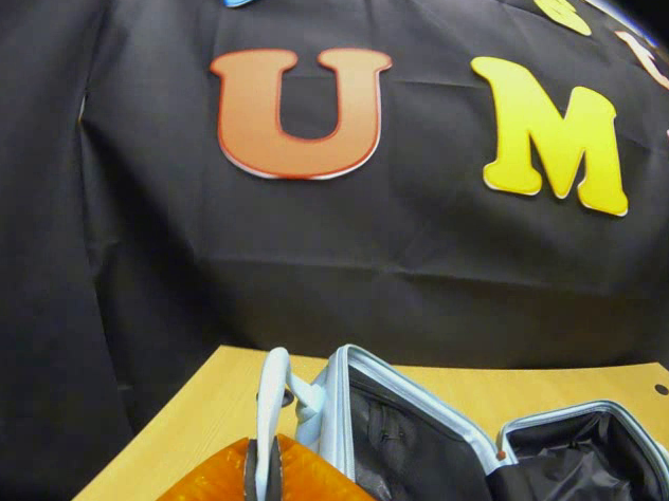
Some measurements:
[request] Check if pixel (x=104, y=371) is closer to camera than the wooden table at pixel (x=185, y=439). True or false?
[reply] False.
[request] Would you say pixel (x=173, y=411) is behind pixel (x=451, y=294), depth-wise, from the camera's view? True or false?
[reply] False.
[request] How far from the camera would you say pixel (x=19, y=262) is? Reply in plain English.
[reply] From the lens, pixel (x=19, y=262) is about 0.353 m away.
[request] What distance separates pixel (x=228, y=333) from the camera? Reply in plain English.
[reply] The camera is separated from pixel (x=228, y=333) by 0.536 m.
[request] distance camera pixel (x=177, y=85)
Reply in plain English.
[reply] The z-distance from the camera to pixel (x=177, y=85) is 0.469 m.
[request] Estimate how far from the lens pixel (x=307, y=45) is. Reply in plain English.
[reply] From the look of it, pixel (x=307, y=45) is 0.471 m from the camera.
